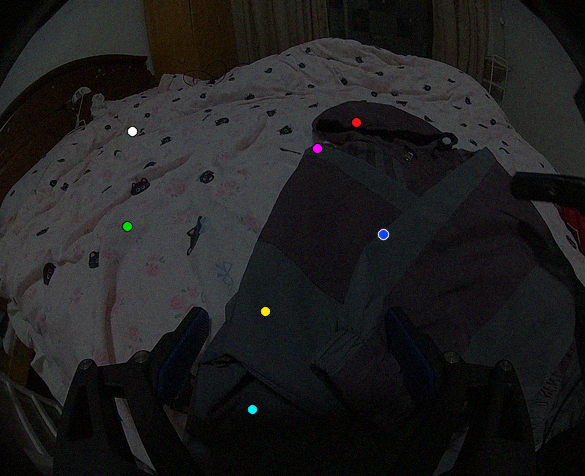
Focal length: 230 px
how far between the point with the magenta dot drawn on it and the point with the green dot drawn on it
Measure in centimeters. Roughly 21.0 centimetres.
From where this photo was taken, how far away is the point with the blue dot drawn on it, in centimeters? Roughly 13.6 centimetres.
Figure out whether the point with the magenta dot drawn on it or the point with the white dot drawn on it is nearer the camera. The point with the magenta dot drawn on it.
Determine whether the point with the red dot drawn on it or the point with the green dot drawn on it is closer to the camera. The point with the green dot drawn on it.
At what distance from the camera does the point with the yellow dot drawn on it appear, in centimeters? Roughly 10.2 centimetres.
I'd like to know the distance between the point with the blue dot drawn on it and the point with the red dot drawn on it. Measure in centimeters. Roughly 23.1 centimetres.
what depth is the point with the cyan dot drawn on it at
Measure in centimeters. Roughly 8.4 centimetres.
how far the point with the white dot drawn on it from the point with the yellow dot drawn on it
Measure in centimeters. Roughly 84.3 centimetres.
